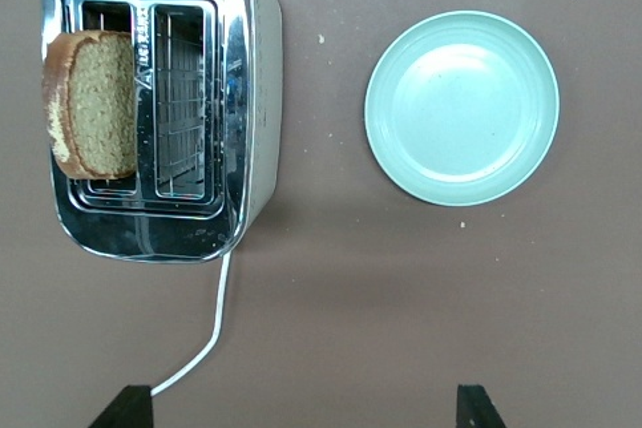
Report fingertip-to-bread slice at pixel (88,69) range. -> About 28.3 cm.
Report fingertip-to-mint-green plate at pixel (463,95) range. -> About 43.7 cm.
